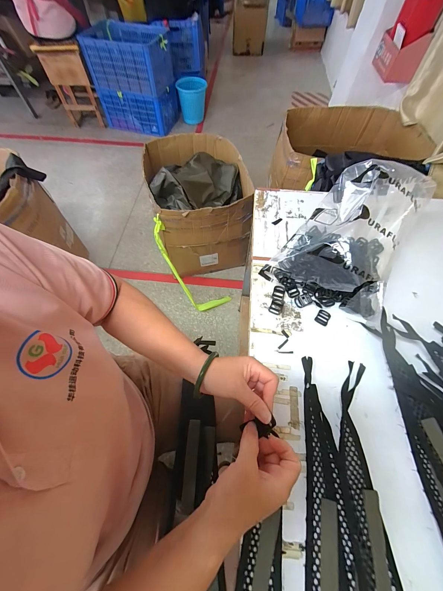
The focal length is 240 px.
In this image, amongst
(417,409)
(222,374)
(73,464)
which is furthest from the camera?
(417,409)

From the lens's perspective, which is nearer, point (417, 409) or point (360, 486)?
point (360, 486)

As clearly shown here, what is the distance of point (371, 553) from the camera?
1.092 ft

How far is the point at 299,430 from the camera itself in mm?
410

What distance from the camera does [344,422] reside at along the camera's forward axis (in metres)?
0.403

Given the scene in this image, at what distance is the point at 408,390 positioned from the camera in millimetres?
425

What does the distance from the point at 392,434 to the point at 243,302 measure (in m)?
0.803

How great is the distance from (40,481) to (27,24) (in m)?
2.615

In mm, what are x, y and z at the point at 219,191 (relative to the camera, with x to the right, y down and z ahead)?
(-13, -510, 1156)

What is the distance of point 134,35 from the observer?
1689 millimetres

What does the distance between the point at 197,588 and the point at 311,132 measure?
1766mm

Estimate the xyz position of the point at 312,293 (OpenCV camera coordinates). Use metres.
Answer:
(0.204, -0.006, 0.535)

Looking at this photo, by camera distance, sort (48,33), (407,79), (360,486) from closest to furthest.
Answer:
(360,486)
(407,79)
(48,33)

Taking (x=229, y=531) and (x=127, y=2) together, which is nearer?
(x=229, y=531)

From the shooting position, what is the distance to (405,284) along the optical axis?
0.544 m

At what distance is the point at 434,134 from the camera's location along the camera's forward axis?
3.758 ft

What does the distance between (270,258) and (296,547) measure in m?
0.507

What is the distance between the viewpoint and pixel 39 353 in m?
0.212

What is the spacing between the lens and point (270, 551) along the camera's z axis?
337mm

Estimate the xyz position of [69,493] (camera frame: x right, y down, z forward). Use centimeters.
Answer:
(-14.0, 18.2, 21.8)

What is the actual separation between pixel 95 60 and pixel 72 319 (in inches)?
90.73

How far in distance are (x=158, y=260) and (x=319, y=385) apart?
48.95 inches

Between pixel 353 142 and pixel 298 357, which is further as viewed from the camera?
pixel 353 142
